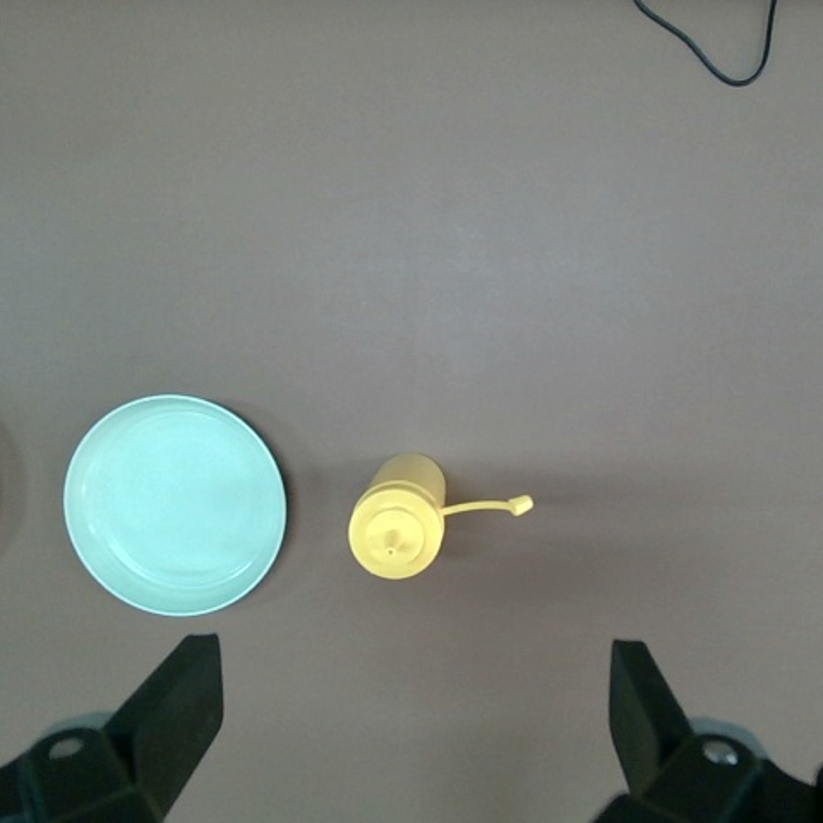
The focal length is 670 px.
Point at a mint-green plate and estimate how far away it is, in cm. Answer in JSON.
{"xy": [174, 487], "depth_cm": 59.9}
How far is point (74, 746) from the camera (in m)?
0.10
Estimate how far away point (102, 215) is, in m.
0.59
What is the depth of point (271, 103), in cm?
57.4
